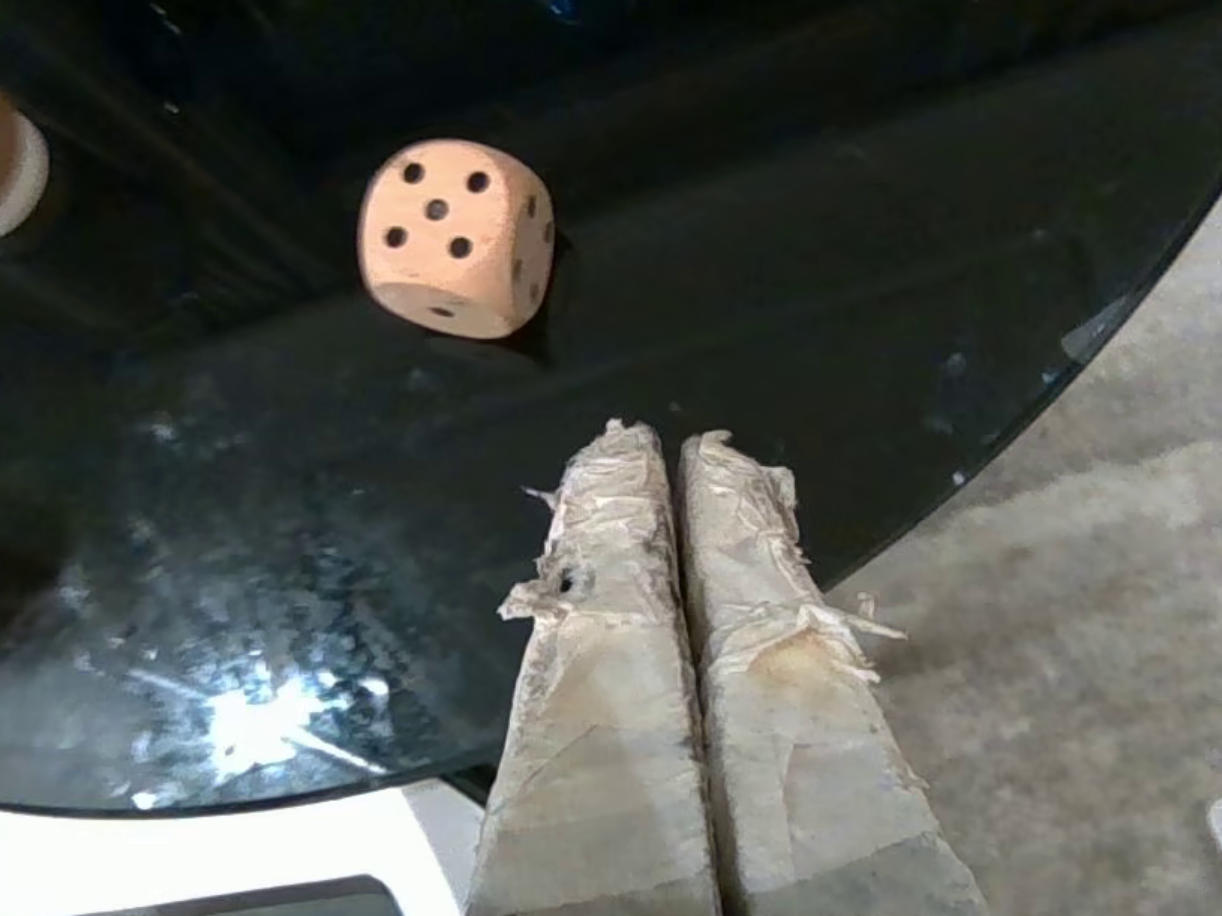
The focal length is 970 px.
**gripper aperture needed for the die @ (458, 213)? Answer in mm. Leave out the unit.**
64

